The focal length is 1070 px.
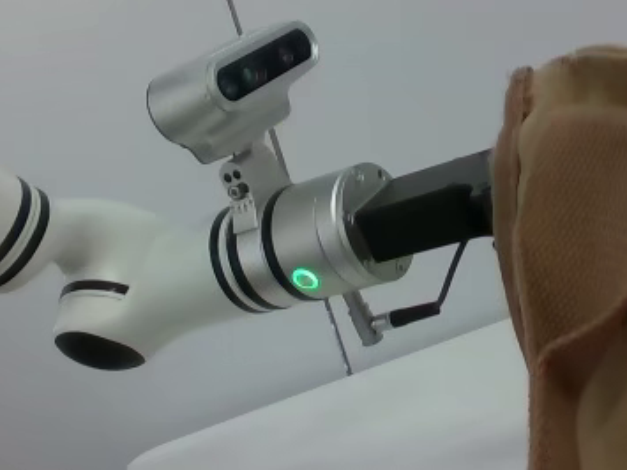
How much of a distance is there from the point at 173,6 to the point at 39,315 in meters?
0.26

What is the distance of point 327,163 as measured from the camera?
858 mm

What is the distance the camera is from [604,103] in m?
0.28

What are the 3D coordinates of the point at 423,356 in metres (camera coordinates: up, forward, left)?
(-0.096, 0.848, -0.087)

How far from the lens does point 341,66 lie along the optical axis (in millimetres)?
852

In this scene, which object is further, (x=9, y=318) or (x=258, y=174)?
(x=9, y=318)

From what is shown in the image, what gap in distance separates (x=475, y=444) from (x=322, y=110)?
0.32m

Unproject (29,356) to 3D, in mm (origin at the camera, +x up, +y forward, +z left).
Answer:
(-94, 842, 221)

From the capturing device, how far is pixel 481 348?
32.30 inches

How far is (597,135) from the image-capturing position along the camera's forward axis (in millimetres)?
273

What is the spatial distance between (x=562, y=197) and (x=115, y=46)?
60.0 centimetres

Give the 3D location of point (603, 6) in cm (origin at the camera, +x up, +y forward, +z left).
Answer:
(18.9, 88.0, -24.0)

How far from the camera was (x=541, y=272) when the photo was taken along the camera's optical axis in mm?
286

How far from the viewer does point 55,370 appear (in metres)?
0.85

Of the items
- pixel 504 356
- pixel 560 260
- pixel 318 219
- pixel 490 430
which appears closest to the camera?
pixel 560 260

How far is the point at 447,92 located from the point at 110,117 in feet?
0.89

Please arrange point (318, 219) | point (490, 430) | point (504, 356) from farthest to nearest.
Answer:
point (504, 356)
point (490, 430)
point (318, 219)

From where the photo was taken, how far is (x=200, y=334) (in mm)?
861

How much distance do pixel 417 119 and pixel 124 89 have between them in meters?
0.23

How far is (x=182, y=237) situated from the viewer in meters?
0.58

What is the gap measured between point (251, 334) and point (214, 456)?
4.93 inches

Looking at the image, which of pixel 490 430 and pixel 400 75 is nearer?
pixel 490 430
